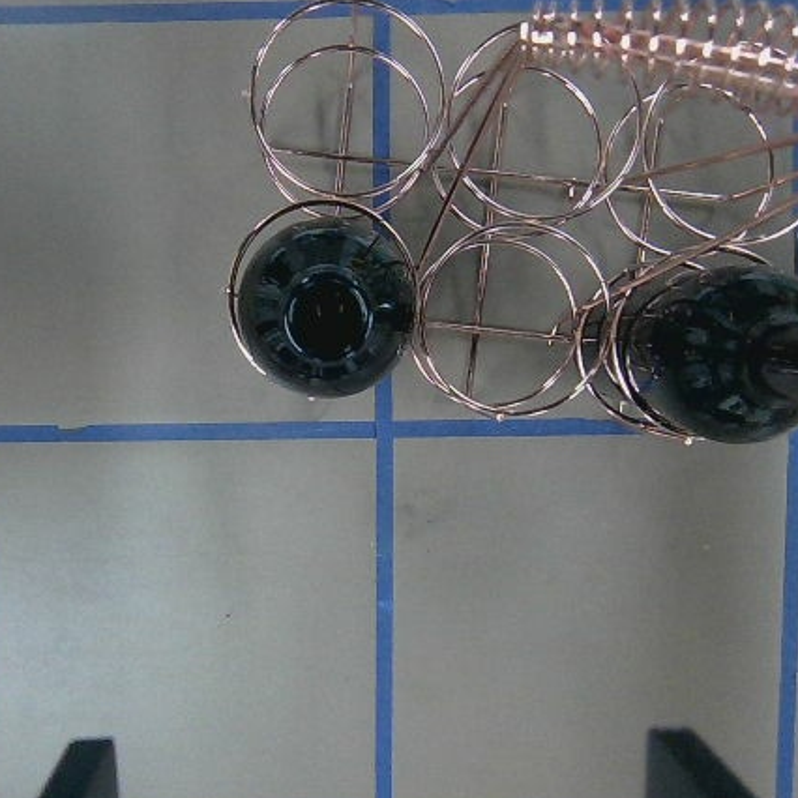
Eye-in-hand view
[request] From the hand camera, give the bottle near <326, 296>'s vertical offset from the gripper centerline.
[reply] 8.9 cm up
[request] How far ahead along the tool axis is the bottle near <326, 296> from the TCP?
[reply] 9.2 cm
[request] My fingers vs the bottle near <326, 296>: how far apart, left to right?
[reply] 0.8 cm left
